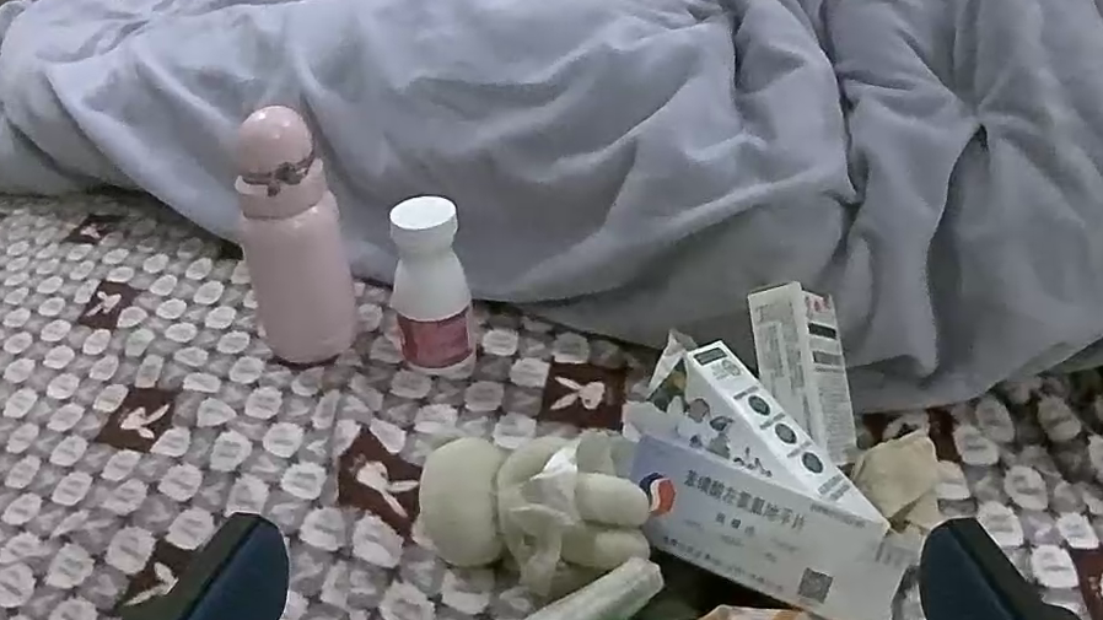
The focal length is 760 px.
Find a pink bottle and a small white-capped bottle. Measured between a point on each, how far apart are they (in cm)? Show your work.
Pink bottle: pixel (296, 255), depth ≈ 43.7 cm
Small white-capped bottle: pixel (431, 292), depth ≈ 44.7 cm
Offset in the image plane ≈ 8.8 cm
Depth offset = 44.7 − 43.7 = 1.0 cm
Total distance = √(offset in the image plane² + depth offset²) = √(8.8² + 1.0²) = 8.9 cm
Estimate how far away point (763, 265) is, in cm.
40.6
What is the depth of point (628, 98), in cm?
43.3
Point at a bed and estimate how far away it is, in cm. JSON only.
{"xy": [1, 452], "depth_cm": 37.8}
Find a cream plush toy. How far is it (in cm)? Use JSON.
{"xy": [517, 501], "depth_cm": 32.8}
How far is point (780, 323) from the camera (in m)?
0.360
